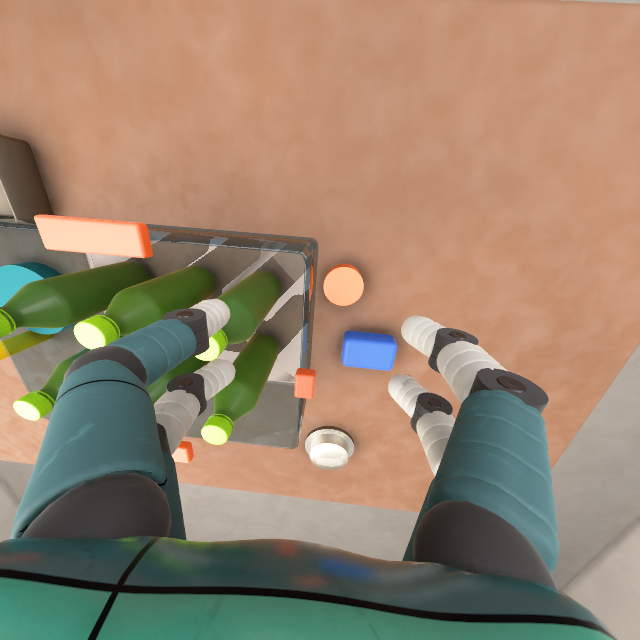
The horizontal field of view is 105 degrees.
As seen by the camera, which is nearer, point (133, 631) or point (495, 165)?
point (133, 631)

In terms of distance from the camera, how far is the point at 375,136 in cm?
28.6

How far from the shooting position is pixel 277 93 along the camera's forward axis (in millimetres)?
277

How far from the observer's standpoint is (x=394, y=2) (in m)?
0.24

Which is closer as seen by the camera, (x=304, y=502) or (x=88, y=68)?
(x=88, y=68)

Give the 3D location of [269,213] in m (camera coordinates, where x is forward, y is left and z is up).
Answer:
(0.329, 0.069, 0.145)

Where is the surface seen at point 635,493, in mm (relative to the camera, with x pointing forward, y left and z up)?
(1671, -2182, -1200)

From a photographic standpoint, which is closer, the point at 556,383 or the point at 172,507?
the point at 172,507

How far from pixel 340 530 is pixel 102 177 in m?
2.75

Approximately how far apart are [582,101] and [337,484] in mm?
716

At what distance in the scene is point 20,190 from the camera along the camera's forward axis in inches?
12.19

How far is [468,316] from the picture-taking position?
366 millimetres

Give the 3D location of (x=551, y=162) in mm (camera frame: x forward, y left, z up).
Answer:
(284, -272, 185)

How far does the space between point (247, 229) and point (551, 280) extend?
43.0 centimetres

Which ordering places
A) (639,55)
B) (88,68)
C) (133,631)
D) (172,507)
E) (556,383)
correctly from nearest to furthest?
(133,631) < (172,507) < (639,55) < (88,68) < (556,383)

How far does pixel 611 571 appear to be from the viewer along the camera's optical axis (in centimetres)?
189.6

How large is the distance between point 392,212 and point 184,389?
0.31 meters

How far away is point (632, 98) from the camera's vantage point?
257 millimetres

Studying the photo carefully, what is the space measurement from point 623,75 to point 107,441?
1.617ft

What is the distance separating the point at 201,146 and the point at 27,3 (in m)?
0.21

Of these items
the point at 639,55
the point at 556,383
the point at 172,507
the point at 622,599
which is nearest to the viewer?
the point at 172,507

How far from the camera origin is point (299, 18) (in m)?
0.25

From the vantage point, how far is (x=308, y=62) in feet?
0.87
